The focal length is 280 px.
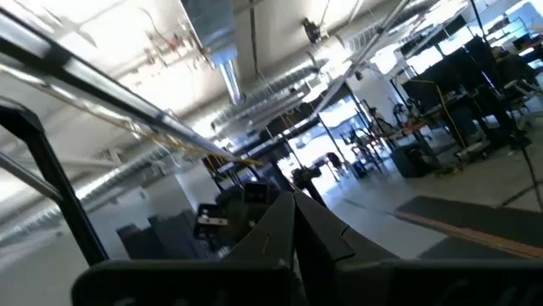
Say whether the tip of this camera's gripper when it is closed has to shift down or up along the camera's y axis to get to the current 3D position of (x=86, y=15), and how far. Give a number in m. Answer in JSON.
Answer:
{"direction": "up", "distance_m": 1.003}

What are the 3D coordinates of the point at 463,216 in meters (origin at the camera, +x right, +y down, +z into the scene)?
(1.538, 0.481, 2.144)

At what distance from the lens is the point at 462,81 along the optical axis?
10.319 feet

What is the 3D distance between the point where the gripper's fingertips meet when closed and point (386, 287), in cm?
7.0

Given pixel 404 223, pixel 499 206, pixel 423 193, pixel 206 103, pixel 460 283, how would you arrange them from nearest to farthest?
1. pixel 460 283
2. pixel 499 206
3. pixel 404 223
4. pixel 423 193
5. pixel 206 103

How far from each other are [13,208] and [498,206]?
4.713 m

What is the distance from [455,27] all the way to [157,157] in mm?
4472

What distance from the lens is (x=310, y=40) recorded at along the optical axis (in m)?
3.681

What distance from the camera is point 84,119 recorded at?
2969 millimetres

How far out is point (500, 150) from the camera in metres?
2.931

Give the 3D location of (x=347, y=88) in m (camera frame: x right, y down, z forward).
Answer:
(1.333, -1.122, 4.640)

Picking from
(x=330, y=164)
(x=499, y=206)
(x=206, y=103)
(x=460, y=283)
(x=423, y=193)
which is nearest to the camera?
(x=460, y=283)

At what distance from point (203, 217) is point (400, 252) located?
2.148m

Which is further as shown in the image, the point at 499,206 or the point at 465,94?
the point at 465,94

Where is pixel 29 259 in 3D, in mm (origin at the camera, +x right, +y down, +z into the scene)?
(-2653, 1155, 3014)

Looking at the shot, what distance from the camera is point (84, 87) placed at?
2.046m

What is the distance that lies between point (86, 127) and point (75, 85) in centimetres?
128.8

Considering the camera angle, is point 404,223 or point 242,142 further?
point 242,142

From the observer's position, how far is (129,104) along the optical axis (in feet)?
8.274

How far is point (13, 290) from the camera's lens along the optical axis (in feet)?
9.442

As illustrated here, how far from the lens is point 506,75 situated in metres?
3.054

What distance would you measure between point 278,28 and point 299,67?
39.75 inches

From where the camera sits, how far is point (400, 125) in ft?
13.091

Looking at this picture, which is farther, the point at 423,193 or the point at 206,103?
the point at 206,103

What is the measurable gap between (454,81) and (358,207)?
1907 mm

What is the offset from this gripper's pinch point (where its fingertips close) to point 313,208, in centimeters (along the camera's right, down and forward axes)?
(0.4, -0.2, -2.2)

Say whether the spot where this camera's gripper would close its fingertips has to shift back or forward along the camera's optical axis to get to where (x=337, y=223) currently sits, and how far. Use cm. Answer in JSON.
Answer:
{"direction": "back", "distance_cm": 3.4}
